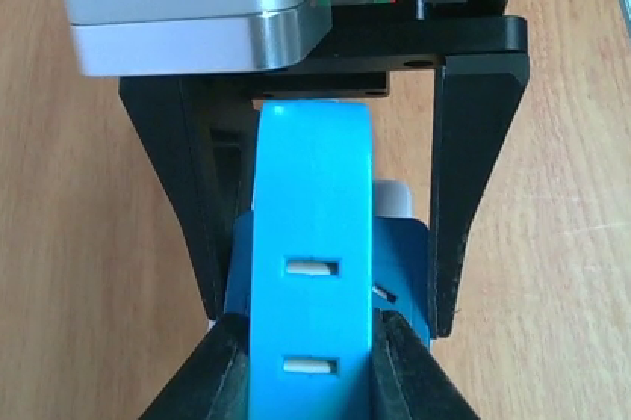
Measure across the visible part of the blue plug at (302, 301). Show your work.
Physical span ≈ 1.6 cm
Opposite edges: (249, 301), (372, 303)
Apparent span = √((372 − 249)² + (303 − 301)²) = 123 px
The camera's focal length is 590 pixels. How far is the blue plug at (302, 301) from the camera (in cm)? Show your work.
Depth = focal length × physical span ÷ apparent span = 590 × 1.6 ÷ 123 = 7.7 cm
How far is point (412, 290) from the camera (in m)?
0.164
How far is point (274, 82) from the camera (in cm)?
19.7
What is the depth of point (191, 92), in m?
0.161
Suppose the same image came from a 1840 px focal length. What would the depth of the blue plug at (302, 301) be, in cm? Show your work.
Depth = focal length × physical span ÷ apparent span = 1840 × 1.6 ÷ 123 = 23.9 cm
